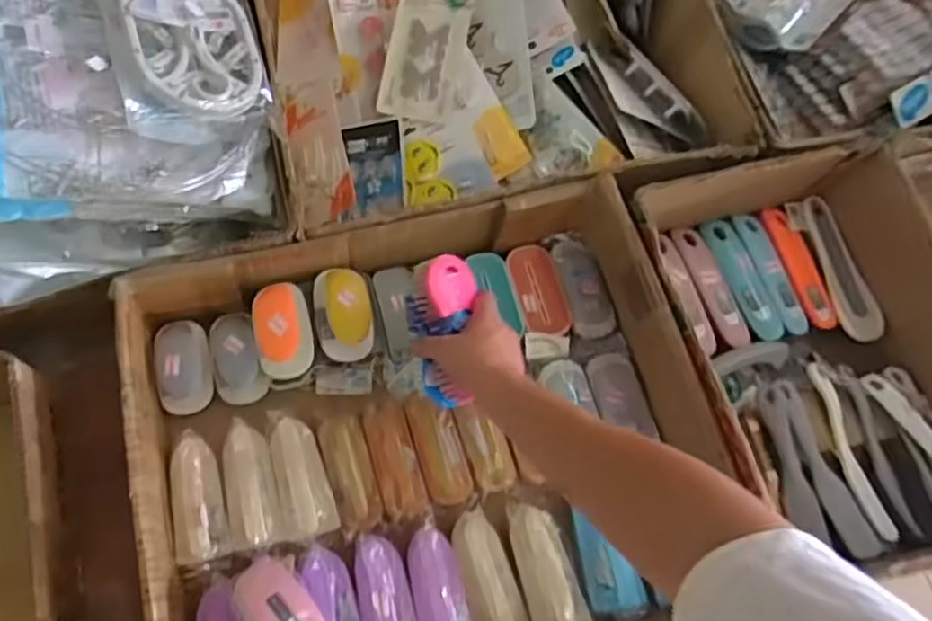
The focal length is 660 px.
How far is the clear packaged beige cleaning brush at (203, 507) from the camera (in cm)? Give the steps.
Edge pixels: (188, 429), (202, 566)
Physical size across the line of sight ≈ 15.0 cm
Size in pixels = √((202 − 188)² + (566 − 429)²) = 138 px
Distance = focal length × physical size ÷ size in pixels = 660 × 15.0 ÷ 138 = 71.7 cm
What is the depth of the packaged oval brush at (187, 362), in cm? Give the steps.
Edge pixels: (176, 320), (189, 416)
Physical size across the line of sight ≈ 11.3 cm
Size in pixels = √((189 − 176)² + (416 − 320)²) = 97 px
Distance = focal length × physical size ÷ size in pixels = 660 × 11.3 ÷ 97 = 76.9 cm
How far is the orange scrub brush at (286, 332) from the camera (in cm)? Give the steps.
Edge pixels: (273, 284), (293, 380)
Physical size across the line of sight ≈ 11.3 cm
Size in pixels = √((293 − 273)² + (380 − 284)²) = 98 px
Distance = focal length × physical size ÷ size in pixels = 660 × 11.3 ÷ 98 = 76.1 cm
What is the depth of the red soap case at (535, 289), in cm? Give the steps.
Edge pixels: (525, 245), (552, 335)
Physical size across the line of sight ≈ 11.6 cm
Size in pixels = √((552 − 525)² + (335 − 245)²) = 94 px
Distance = focal length × physical size ÷ size in pixels = 660 × 11.6 ÷ 94 = 81.4 cm
